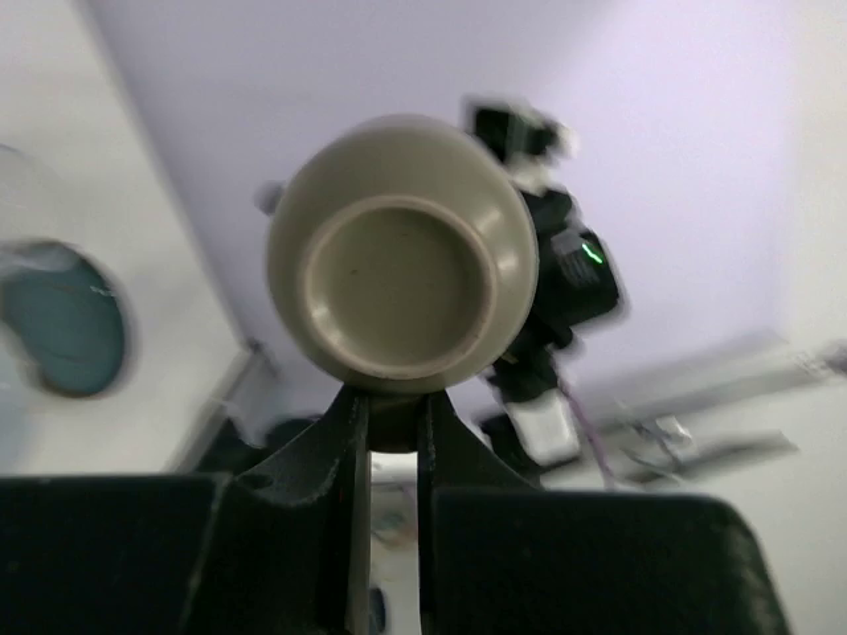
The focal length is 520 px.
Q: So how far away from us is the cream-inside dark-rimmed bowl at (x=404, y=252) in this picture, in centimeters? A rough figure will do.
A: 10
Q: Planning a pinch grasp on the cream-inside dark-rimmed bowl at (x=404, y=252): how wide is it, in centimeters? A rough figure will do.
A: 5
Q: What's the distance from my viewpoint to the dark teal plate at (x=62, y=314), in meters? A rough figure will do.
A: 0.44
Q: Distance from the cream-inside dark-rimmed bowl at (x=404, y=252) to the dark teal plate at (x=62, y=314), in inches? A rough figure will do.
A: 18
